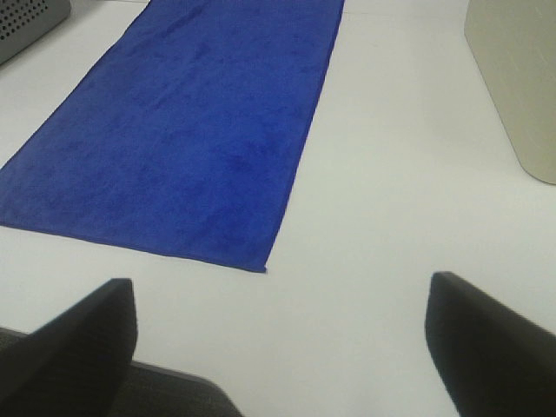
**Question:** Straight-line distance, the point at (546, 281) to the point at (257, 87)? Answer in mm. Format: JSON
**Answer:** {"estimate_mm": 389}

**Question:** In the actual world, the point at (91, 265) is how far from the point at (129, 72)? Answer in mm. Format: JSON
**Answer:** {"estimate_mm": 298}

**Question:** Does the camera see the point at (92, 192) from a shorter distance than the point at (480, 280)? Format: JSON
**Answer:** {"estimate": false}

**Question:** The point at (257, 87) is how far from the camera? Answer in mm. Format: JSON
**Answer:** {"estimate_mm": 573}

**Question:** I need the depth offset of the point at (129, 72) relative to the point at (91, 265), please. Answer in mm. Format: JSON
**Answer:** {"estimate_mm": 182}

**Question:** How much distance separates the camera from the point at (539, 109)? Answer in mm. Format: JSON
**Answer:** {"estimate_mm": 419}

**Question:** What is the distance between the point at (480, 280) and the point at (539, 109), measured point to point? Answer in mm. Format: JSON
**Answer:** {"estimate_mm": 174}

